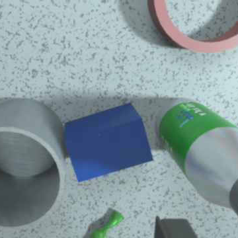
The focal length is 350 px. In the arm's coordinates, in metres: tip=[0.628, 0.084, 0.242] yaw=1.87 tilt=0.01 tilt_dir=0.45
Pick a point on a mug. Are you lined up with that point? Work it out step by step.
Mug: at (6, 164)
Where the gripper would land: (67, 104)
Offset right in the image: about -0.056 m
Offset up in the image: about -0.057 m
Image right, in the arm's axes = (cos(yaw), sin(yaw)) = (cos(1.87), sin(1.87)) = (-0.295, 0.956)
Image up, in the arm's axes = (-sin(yaw), cos(yaw)) = (-0.956, -0.295)
Move = offset right * image right + offset up * image up = -0.056 * (-0.295, 0.956) + (-0.057) * (-0.956, -0.295) = (0.071, -0.037) m
Target = tip + move = (0.628, 0.084) + (0.071, -0.037) = (0.699, 0.047) m
Length of the move = sqrt(0.071^2 + (-0.037)^2) = 0.080 m
Lined up (within 0.02 m)? 0.080 >= 0.02, so no
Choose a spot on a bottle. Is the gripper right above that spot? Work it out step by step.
Bottle: at (221, 162)
Where the gripper would land: (67, 104)
Offset right in the image: about 0.089 m
Offset up in the image: about -0.006 m
Image right, in the arm's axes = (cos(yaw), sin(yaw)) = (cos(1.87), sin(1.87)) = (-0.295, 0.956)
Image up, in the arm's axes = (-sin(yaw), cos(yaw)) = (-0.956, -0.295)
Move = offset right * image right + offset up * image up = 0.089 * (-0.295, 0.956) + (-0.006) * (-0.956, -0.295) = (-0.021, 0.087) m
Target = tip + move = (0.628, 0.084) + (-0.021, 0.087) = (0.607, 0.171) m
Length of the move = sqrt((-0.021)^2 + 0.087^2) = 0.089 m
Lined up (within 0.02 m)? 0.089 >= 0.02, so no
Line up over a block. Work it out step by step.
Block: at (106, 142)
Where the gripper would land: (67, 104)
Offset right in the image: about 0.030 m
Offset up in the image: about -0.017 m
Image right, in the arm's axes = (cos(yaw), sin(yaw)) = (cos(1.87), sin(1.87)) = (-0.295, 0.956)
Image up, in the arm's axes = (-sin(yaw), cos(yaw)) = (-0.956, -0.295)
Move = offset right * image right + offset up * image up = 0.030 * (-0.295, 0.956) + (-0.017) * (-0.956, -0.295) = (0.007, 0.034) m
Target = tip + move = (0.628, 0.084) + (0.007, 0.034) = (0.635, 0.118) m
Length of the move = sqrt(0.007^2 + 0.034^2) = 0.035 m
Lined up to begin with (within 0.02 m)? 0.035 >= 0.02, so no
